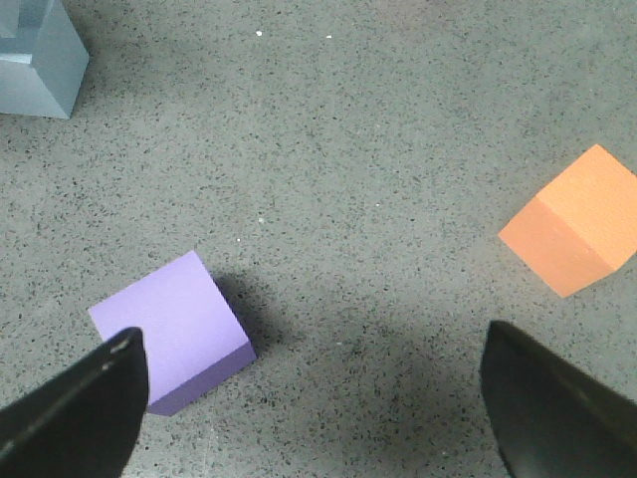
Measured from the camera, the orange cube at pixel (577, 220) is 11 inches away.
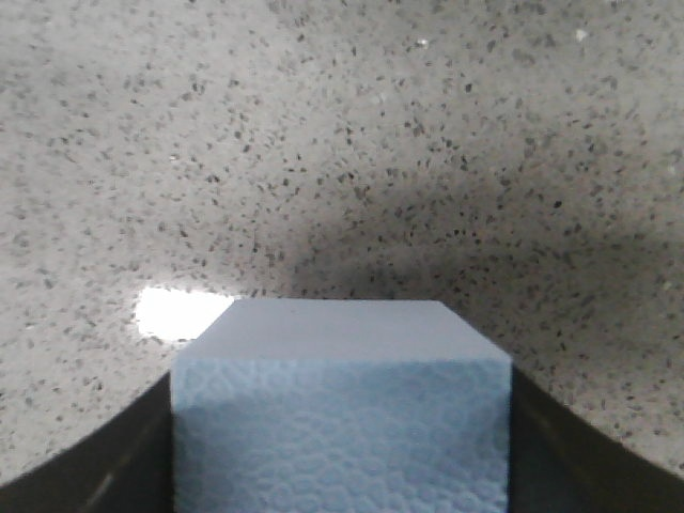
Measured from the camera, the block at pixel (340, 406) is 4 inches away.
